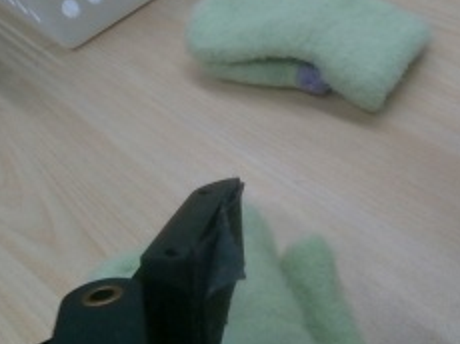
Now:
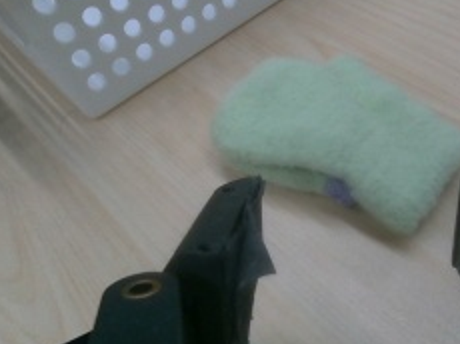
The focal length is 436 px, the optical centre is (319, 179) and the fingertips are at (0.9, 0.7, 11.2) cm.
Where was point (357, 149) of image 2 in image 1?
[323, 33]
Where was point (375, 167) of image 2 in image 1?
[341, 47]
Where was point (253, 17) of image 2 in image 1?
out of view
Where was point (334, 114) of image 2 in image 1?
[301, 7]
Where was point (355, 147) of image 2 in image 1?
[321, 32]
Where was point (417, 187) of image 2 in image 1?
[382, 62]
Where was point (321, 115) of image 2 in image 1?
[288, 10]
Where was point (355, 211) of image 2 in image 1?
[326, 97]
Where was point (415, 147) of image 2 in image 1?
[378, 32]
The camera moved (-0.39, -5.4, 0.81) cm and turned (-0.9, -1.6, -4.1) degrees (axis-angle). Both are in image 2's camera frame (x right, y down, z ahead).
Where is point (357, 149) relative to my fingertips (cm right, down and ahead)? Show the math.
In image 1: (323, 33)
Lens distortion: small
Without the rotation = (323, 33) rotated by (0.9, 1.6, 4.1) degrees = (346, 26)
Disparity in y = 26 - 149 = -123 px
Pixels from centre = 26 - 179 = -153 px
Depth = (focal length · move down - pixels from centre · move ahead) / disparity = (436 · (-5.4) - (-153) · 0.81) / (-123) = (-2354.4 - (-123.93)) / (-123) = -2230.47 / (-123) = 18.1 cm
Right of the camera = (x - centre x) · depth / focal length = (357 - 319) · 18.1 / 436 = 1.6 cm
Down from the camera = (y - centre y) · depth / focal length = (149 - 179) · 18.1 / 436 = -1.2 cm
From the fingertips = (right, down, depth) - fingertips = (1.6, -1.2, 18.1) - (0.9, 0.7, 11.2) = (0.7, -1.9, 6.9) cm
Between the fingers? no
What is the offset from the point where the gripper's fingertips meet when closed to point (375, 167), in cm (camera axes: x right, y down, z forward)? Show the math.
In image 1: (341, 47)
Lens distortion: small
Without the rotation = (341, 47) rotated by (0.9, 1.6, 4.1) degrees = (363, 42)
Disparity in y = 42 - 167 = -125 px
Pixels from centre = 42 - 179 = -137 px
Depth = (focal length · move down - pixels from centre · move ahead) / disparity = (436 · (-5.4) - (-137) · 0.81) / (-125) = (-2354.4 - (-110.97)) / (-125) = -2243.43 / (-125) = 17.9 cm
Right of the camera = (x - centre x) · depth / focal length = (375 - 319) · 17.9 / 436 = 2.3 cm
Down from the camera = (y - centre y) · depth / focal length = (167 - 179) · 17.9 / 436 = -0.5 cm
From the fingertips = (right, down, depth) - fingertips = (2.3, -0.5, 17.9) - (0.9, 0.7, 11.2) = (1.4, -1.2, 6.7) cm
Between the fingers? no
